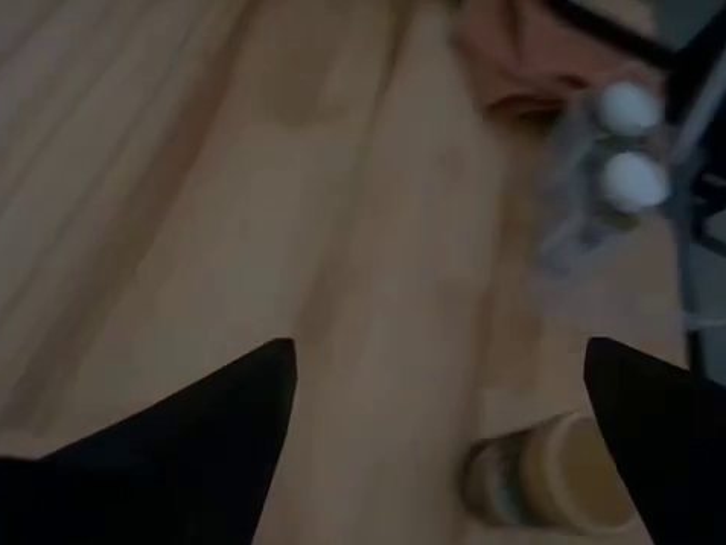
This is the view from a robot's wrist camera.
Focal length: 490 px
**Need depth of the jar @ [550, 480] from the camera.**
It's 0.232 meters away.

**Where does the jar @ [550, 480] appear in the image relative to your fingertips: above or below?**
In the image, the jar @ [550, 480] is below the fingertips.

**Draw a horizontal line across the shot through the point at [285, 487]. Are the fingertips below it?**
No.

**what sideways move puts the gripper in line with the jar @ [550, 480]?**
Roughly 0.060 meters to the right for the jar @ [550, 480].

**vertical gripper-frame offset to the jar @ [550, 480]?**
That's 0.113 meters down, gripper frame.

